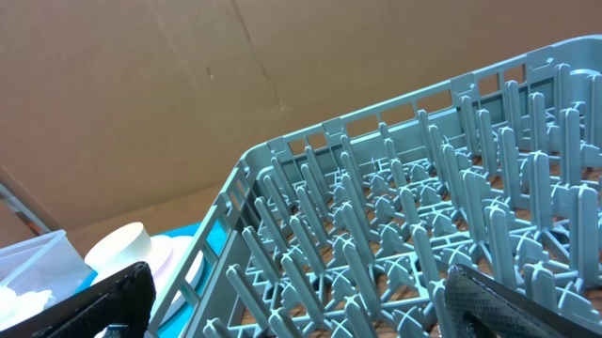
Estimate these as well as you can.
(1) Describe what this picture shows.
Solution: A grey-green plastic rack with rows of upright pegs stands in front of a plain brown background, with a clear plastic container and some white items to its left and dark gripper fingers at the bottom edge.
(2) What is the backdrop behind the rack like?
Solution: A plain brown surface
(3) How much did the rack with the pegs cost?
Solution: The photo can't show its price.
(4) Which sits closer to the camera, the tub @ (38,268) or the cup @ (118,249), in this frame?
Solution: cup
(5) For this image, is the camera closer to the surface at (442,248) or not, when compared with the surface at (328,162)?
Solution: Yep
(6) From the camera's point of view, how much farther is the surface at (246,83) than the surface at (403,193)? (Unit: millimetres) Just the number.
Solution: 303
